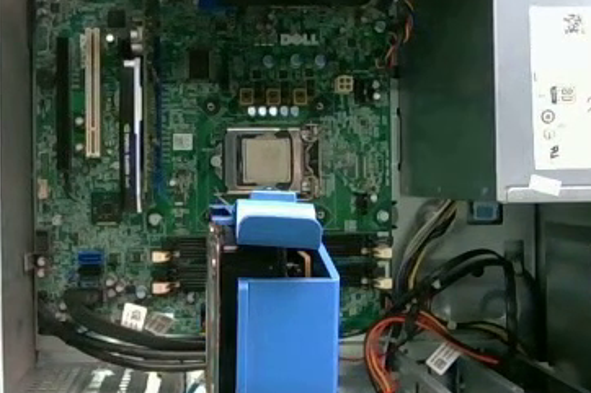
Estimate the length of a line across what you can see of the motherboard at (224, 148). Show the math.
Real size ≈ 24.4 cm
Endpoints: (34, 152), (390, 145)
Apparent size = sqrt((390 - 34)^2 + (152 - 145)^2) = 356 px
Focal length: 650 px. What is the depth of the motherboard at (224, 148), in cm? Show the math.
Depth = focal length * real size / apparent size = 650 * 24.4 / 356 = 44.6 cm
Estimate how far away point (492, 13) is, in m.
0.308
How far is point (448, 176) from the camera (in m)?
0.368
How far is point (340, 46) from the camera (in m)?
0.447
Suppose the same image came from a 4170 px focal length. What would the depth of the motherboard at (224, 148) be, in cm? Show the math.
Depth = focal length * real size / apparent size = 4170 * 24.4 / 356 = 285.8 cm
